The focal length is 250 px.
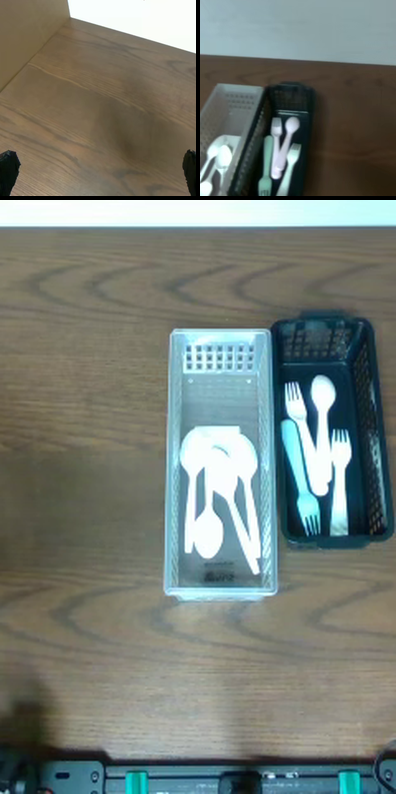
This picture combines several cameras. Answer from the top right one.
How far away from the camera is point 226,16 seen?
0.762 m

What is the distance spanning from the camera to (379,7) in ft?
2.139

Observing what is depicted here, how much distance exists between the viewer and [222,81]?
0.799m

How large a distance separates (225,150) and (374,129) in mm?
362

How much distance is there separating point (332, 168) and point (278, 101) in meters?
0.218

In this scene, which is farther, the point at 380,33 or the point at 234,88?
the point at 380,33

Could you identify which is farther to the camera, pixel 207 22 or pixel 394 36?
pixel 207 22

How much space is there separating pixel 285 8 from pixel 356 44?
0.237 meters

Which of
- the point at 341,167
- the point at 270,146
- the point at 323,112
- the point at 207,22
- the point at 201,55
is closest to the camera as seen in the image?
the point at 341,167

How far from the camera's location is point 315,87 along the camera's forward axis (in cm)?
74.9

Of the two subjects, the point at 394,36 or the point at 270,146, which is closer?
the point at 270,146

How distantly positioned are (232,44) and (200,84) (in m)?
0.167

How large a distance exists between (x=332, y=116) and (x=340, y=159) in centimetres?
12.7

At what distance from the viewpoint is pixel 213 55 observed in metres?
0.895

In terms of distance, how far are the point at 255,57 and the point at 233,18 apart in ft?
0.503

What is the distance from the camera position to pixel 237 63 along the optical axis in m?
0.861

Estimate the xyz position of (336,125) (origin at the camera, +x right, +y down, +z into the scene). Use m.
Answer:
(0.100, 0.069, 0.647)

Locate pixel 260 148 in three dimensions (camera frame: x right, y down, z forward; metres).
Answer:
(-0.087, 0.116, 0.599)

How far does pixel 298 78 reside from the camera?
78.0 centimetres

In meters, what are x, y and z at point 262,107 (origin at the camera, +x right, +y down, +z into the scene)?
(-0.084, 0.021, 0.611)

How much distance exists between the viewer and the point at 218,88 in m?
0.641

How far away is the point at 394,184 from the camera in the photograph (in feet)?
1.730

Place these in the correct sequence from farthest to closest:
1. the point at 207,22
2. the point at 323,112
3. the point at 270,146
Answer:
the point at 207,22, the point at 323,112, the point at 270,146
